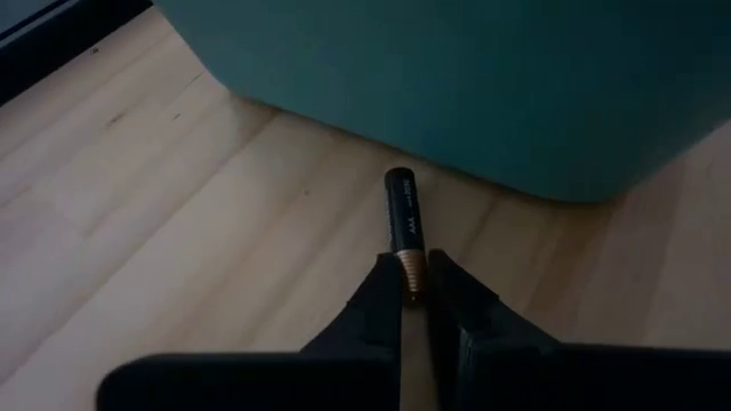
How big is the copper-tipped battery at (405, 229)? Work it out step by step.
Physical size: about 3.9 cm
Edge pixels: (400, 167), (412, 303)
Size in pixels = sqrt((412 - 400)^2 + (303 - 167)^2) = 137 px
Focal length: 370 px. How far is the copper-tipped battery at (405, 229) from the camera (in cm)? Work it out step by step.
Depth = focal length * physical size / size in pixels = 370 * 3.9 / 137 = 10.5 cm
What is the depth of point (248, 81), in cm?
11.8
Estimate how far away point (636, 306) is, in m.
0.088
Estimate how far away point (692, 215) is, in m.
0.097
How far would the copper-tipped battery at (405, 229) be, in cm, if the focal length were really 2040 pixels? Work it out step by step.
Depth = focal length * physical size / size in pixels = 2040 * 3.9 / 137 = 58.1 cm
